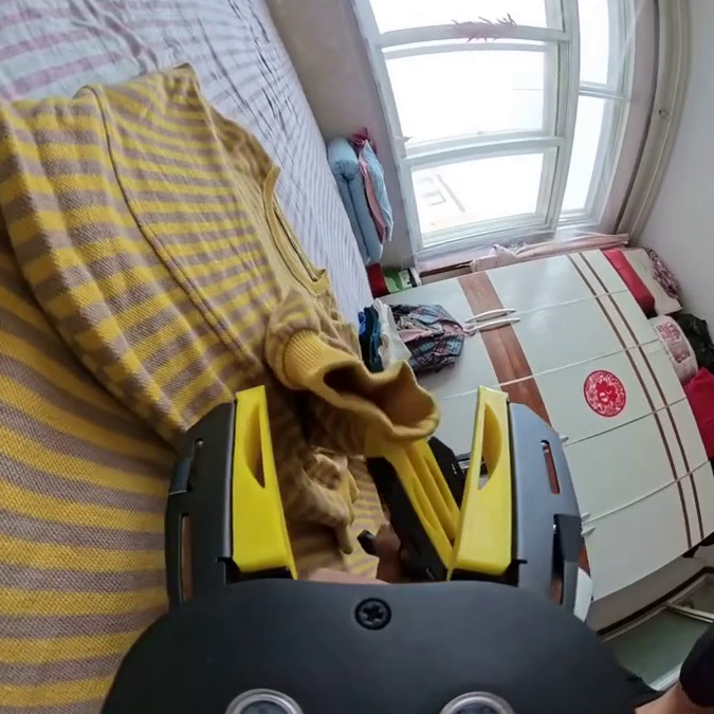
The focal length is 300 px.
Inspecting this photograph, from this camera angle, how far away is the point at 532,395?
1758 mm

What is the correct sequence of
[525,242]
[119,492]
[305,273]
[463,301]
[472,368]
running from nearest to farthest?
[119,492] < [305,273] < [472,368] < [463,301] < [525,242]

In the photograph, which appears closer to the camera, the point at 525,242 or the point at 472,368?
the point at 472,368

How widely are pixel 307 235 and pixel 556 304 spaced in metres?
2.18

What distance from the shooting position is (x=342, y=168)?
1.33m

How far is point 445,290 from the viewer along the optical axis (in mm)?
2349

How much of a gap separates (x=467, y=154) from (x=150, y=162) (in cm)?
252.0

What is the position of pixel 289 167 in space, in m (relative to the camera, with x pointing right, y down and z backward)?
(-0.154, -0.433, -0.597)

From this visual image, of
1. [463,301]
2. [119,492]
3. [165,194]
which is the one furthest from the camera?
[463,301]

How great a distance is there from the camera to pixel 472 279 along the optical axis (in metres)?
2.34

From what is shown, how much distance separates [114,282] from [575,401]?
2208 millimetres

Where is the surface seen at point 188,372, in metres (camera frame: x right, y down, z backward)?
(-0.105, 0.008, -0.168)

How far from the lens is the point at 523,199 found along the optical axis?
2.38m

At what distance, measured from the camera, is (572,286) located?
6.709 feet

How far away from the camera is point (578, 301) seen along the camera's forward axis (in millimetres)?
1964

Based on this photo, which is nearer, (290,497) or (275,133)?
(290,497)

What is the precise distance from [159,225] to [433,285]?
242.5cm

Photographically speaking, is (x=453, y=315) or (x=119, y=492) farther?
(x=453, y=315)

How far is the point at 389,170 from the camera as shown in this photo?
1.82 metres

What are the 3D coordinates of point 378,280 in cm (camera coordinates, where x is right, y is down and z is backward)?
(18.0, -65.3, -250.4)

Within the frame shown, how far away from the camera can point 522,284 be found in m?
2.19

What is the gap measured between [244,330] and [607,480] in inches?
83.69

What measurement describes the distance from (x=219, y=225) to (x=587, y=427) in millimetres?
2139
